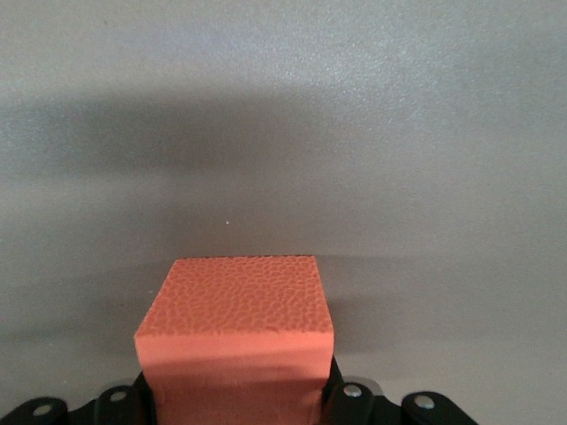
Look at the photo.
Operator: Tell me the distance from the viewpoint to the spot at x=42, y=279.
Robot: 0.160 m.
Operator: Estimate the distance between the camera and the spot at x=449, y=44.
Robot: 0.141 m.
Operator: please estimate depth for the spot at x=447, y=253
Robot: 0.163 m.
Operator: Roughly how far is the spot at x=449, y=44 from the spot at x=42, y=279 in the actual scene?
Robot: 0.186 m.
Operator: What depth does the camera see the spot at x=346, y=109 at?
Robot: 0.146 m.
